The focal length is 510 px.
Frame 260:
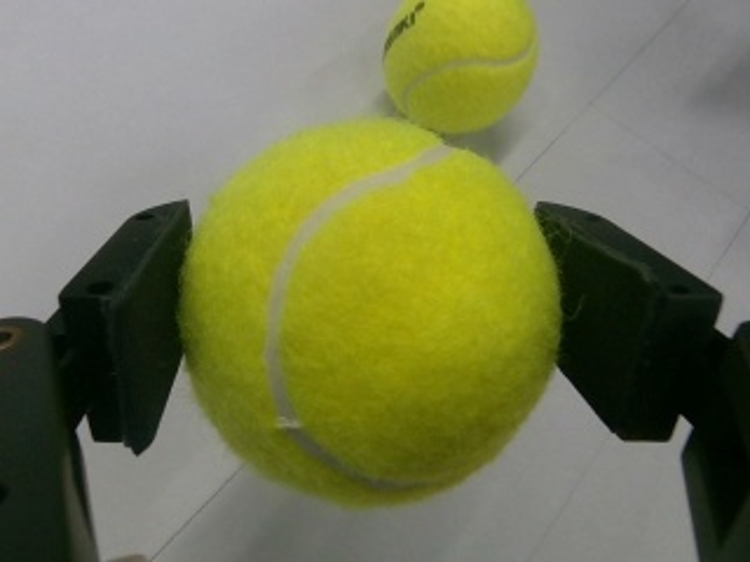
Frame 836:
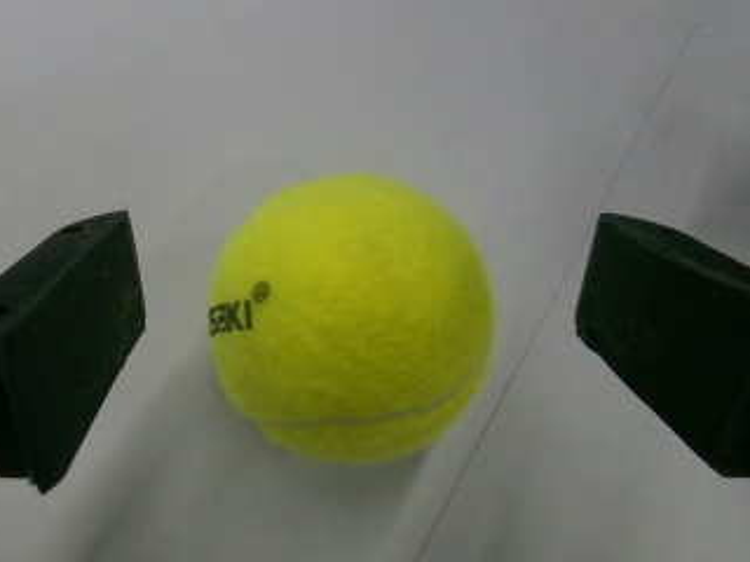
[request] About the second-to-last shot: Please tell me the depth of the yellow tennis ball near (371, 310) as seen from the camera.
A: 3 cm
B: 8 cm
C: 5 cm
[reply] B: 8 cm
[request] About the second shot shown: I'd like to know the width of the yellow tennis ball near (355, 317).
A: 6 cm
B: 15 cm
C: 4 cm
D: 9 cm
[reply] A: 6 cm
